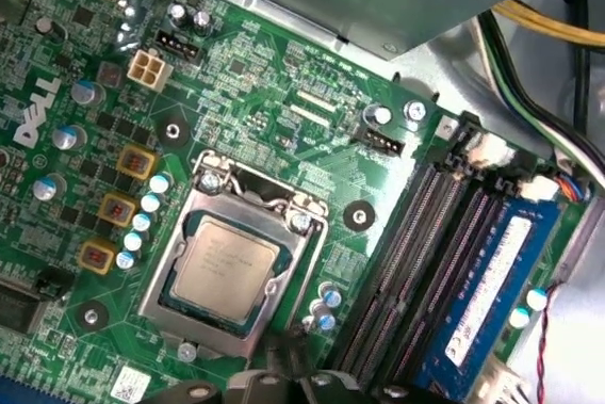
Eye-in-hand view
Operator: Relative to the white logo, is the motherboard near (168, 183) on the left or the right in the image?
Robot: Right.
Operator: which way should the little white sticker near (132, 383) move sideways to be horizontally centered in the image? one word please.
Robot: Right.
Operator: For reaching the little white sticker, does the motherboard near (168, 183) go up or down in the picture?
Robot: Down.
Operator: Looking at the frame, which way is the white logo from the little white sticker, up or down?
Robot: Up.
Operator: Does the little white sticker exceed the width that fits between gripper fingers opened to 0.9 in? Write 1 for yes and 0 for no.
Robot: 0
